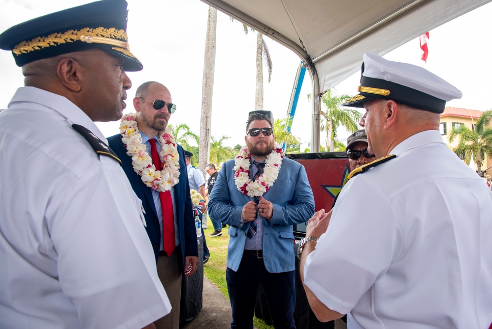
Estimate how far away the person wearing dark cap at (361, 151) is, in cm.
235.5
